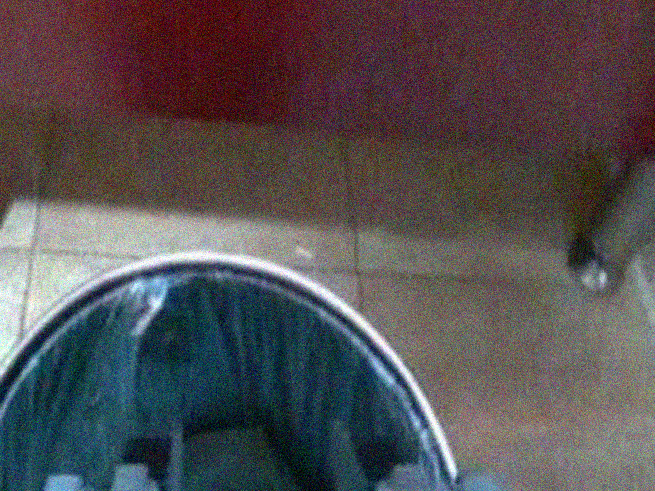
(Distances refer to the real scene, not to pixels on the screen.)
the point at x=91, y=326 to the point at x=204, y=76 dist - 18 centimetres
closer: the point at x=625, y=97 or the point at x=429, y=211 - the point at x=625, y=97
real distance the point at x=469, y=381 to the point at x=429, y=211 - 14 centimetres
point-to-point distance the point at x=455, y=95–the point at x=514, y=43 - 5 centimetres
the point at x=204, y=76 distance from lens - 50 centimetres
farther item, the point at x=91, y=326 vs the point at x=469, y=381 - the point at x=469, y=381
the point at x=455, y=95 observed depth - 53 centimetres
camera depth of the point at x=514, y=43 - 50 centimetres
